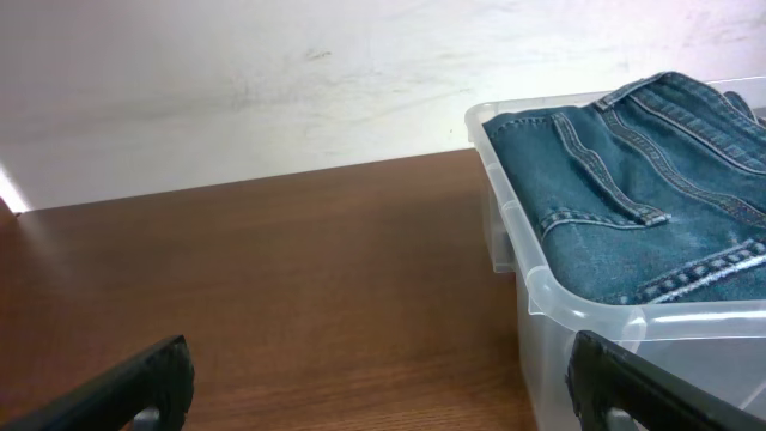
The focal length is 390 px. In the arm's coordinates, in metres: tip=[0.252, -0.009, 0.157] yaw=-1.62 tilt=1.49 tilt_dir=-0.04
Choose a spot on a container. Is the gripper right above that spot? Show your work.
Container: at (563, 314)
Where the gripper would land: below the image
Error right in the image ≈ 0.068 m
Error up in the image ≈ 0.049 m
Image right, in the arm's axes = (cos(yaw), sin(yaw)) = (cos(-1.62), sin(-1.62)) = (-0.049, -0.999)
Image up, in the arm's axes = (-sin(yaw), cos(yaw)) = (0.999, -0.049)
Move = error right × image right + error up × image up = 0.068 × (-0.049, -0.999) + 0.049 × (0.999, -0.049) = (0.046, -0.070) m
New position = tip + move = (0.252, -0.009) + (0.046, -0.070) = (0.298, -0.079) m
Distance to move = √(0.046² + (-0.070)²) = 0.084 m
Lined up (within 0.02 m)? 0.084 ≥ 0.02, so no
